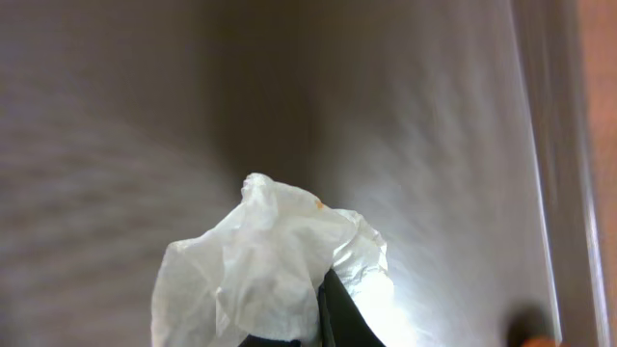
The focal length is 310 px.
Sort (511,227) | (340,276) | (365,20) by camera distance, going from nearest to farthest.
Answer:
(340,276), (365,20), (511,227)

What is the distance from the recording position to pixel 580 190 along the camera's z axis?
16.9 centimetres

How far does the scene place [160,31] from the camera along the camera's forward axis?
14.4 cm

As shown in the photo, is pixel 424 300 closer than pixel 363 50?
No

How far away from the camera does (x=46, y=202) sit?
154mm

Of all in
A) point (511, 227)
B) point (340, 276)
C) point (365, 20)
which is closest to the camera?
point (340, 276)

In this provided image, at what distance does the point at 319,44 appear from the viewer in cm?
14.8

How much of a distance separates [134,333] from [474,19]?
23.8 centimetres

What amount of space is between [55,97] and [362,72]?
0.481ft

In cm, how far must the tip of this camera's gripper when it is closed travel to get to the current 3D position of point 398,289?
9.4

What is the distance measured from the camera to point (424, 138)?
15.8 cm

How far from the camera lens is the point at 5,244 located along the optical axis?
0.156m

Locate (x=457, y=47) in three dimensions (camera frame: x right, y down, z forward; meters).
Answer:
(0.071, -0.061, 0.151)

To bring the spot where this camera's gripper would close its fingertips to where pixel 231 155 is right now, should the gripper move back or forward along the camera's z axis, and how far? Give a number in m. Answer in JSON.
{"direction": "forward", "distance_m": 0.060}

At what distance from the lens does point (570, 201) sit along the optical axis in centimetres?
16.9

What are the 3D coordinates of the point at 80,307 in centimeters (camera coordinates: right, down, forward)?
(-12.2, 7.1, 16.4)

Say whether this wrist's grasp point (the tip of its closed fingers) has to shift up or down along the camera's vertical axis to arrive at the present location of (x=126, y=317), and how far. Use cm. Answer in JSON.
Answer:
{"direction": "down", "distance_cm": 4.3}

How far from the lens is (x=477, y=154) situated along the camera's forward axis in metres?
0.160

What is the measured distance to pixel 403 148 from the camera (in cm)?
15.8

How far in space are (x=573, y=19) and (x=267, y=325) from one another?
0.649 feet

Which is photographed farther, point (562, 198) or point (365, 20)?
point (562, 198)

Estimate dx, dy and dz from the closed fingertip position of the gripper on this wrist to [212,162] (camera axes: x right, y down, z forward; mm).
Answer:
(-48, -39, 60)

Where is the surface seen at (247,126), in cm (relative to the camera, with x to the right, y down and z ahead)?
(-3.1, -2.3, 15.3)

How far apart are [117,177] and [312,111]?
10.2 cm

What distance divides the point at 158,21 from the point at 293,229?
0.122 m

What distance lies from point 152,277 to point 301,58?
13.5cm
